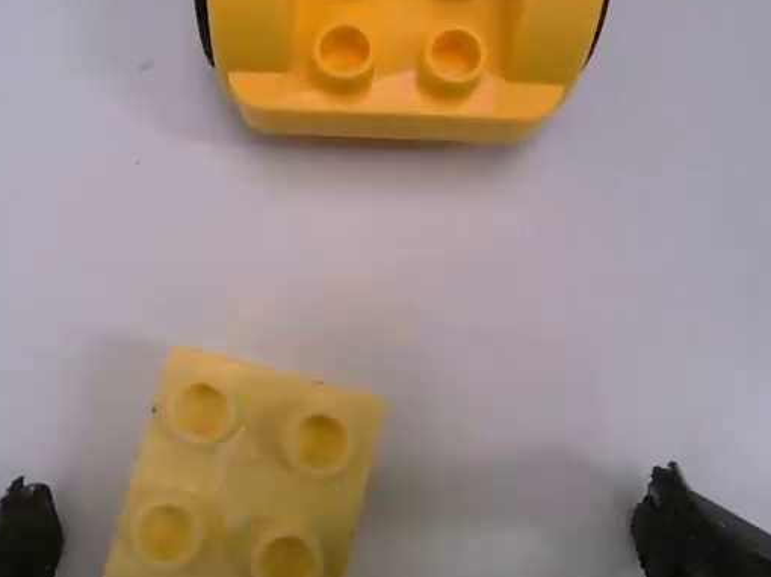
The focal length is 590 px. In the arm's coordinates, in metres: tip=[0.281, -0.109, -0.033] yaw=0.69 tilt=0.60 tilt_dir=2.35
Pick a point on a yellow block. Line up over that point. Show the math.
Yellow block: at (250, 511)
Spot straight below the gripper: (339, 517)
Offset right in the picture ≈ -0.011 m
Offset up in the picture ≈ 0.004 m
Picture right, in the arm's axes = (cos(yaw), sin(yaw)) = (cos(0.69), sin(0.69)) = (0.771, 0.637)
Picture up, in the arm's axes = (-sin(yaw), cos(yaw)) = (-0.637, 0.771)
Move = offset right × picture right + offset up × picture up = -0.011 × (0.771, 0.637) + 0.004 × (-0.637, 0.771) = (-0.011, -0.004) m
Goal = tip + move = (0.281, -0.109) + (-0.011, -0.004) = (0.270, -0.113) m
Length of the move = √((-0.011)² + (-0.004)²) = 0.012 m
Lined up to begin with (within 0.02 m)? 0.012 < 0.02, so yes
